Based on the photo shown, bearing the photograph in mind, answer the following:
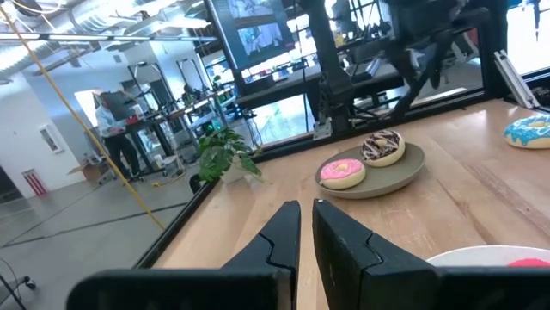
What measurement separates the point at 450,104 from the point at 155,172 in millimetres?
4146

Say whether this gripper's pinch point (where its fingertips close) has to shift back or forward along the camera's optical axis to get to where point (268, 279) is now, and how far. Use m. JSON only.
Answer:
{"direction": "back", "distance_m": 0.074}

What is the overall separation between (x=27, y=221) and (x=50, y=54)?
2.523 m

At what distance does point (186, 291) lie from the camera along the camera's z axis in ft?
0.118

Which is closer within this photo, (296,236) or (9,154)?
(296,236)

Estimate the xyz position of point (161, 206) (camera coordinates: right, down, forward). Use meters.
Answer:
(-1.266, 0.524, 3.023)

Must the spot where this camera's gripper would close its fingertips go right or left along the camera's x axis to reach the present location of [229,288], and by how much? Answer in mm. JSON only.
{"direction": "left", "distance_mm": 16}

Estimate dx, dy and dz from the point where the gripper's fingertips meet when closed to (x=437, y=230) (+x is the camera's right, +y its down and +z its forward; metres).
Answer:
(0.183, 0.068, 0.223)

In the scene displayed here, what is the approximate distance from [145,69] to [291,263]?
16.719 ft

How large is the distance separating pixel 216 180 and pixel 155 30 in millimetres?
4658

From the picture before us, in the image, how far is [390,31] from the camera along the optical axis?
0.439 metres

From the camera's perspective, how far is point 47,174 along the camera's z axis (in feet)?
15.613

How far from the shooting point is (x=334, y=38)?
0.660m

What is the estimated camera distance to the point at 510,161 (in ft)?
1.337

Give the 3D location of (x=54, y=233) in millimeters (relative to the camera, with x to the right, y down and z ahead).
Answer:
(-2716, 922, 3355)

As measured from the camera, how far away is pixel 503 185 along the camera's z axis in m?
0.365

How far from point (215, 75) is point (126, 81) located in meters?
1.489

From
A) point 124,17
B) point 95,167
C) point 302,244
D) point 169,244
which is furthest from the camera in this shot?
point 95,167

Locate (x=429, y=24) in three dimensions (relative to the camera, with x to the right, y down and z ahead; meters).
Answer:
(0.228, -0.200, 0.413)

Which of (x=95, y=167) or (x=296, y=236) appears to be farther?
(x=95, y=167)

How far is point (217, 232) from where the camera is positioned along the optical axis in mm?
516

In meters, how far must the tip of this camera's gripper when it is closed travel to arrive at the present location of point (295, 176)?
0.528

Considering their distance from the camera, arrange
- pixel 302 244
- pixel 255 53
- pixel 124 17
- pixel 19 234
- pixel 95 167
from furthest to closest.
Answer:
pixel 95 167 → pixel 124 17 → pixel 19 234 → pixel 255 53 → pixel 302 244

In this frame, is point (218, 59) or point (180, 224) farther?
point (218, 59)

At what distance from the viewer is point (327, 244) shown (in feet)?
0.275

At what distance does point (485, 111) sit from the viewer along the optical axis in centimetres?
60.6

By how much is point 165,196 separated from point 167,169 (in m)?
0.887
